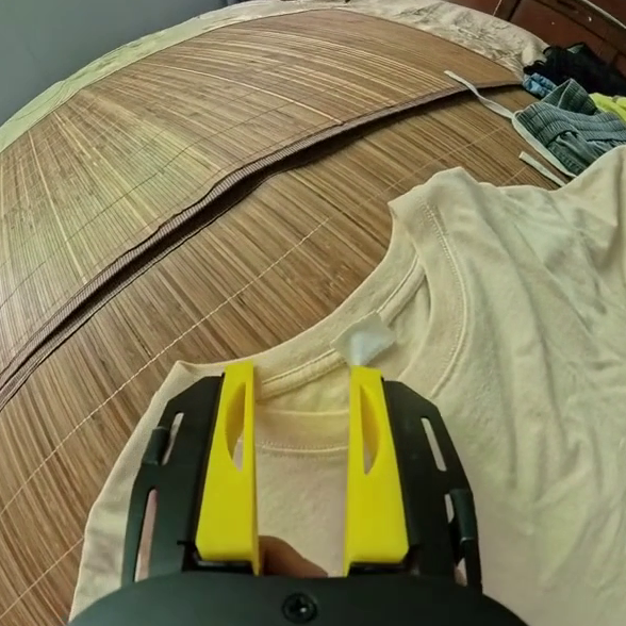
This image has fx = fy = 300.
what depth is the spot at pixel (x=320, y=237) at
Answer in centimetres. A rough figure will do. Return JSON.
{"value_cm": 26}
Distance from camera to the spot at pixel (x=47, y=522): does it exceed 7 cm? Return JSON.
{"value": true}
Is the spot at pixel (x=365, y=136) more than 20 cm from where the picture was taken? Return JSON.
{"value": true}
For the spot at pixel (x=365, y=197) and the spot at pixel (x=323, y=511), which is farther from the camera? Return JSON.
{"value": "spot at pixel (x=365, y=197)"}
Now determine: the spot at pixel (x=544, y=294) or the spot at pixel (x=295, y=500), which is farther from the camera? Return JSON.
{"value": "spot at pixel (x=544, y=294)"}
